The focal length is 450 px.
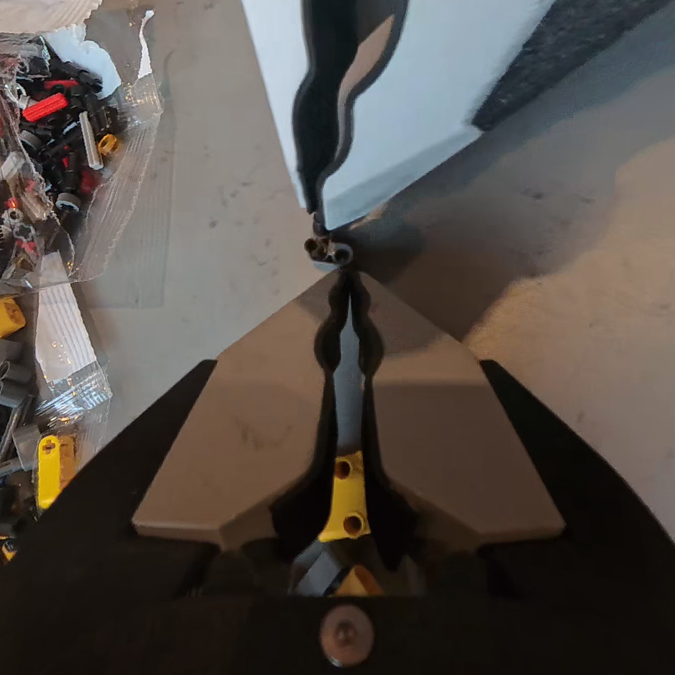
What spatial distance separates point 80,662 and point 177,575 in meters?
0.013

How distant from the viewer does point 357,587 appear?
0.134 metres

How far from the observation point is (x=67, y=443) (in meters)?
0.167

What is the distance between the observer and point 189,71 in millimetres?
170

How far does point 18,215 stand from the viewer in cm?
17.0

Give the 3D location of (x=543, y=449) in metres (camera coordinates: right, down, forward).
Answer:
(0.035, 0.018, 0.076)

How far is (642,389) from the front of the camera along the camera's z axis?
13.5cm

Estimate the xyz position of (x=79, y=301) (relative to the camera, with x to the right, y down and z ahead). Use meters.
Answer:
(-0.096, -0.015, 0.173)

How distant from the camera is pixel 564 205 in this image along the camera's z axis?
0.142 meters

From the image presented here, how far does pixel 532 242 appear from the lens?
0.469 ft

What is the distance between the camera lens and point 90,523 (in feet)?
0.221

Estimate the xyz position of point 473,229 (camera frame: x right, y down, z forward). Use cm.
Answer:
(4.5, -3.7, 14.7)

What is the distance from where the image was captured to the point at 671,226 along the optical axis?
5.31 inches
